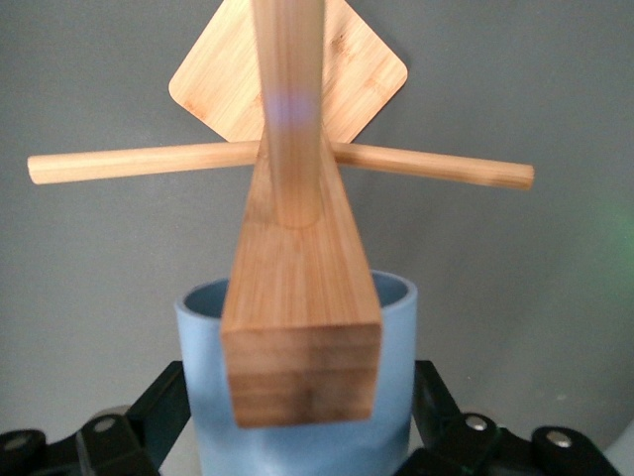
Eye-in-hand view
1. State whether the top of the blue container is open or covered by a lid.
Open, with no lid
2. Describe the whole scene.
A light blue cylindrical container sits between two black gripper fingers. In front of and above it are pale wooden pieces, including a block, rods and a flat board with rounded corners. The background is plain grey.
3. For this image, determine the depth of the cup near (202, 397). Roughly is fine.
11 cm.
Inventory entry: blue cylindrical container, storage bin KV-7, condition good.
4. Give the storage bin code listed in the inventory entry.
KV-7
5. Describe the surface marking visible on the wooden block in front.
The block shows natural wood grain, with darker bands across its end face.
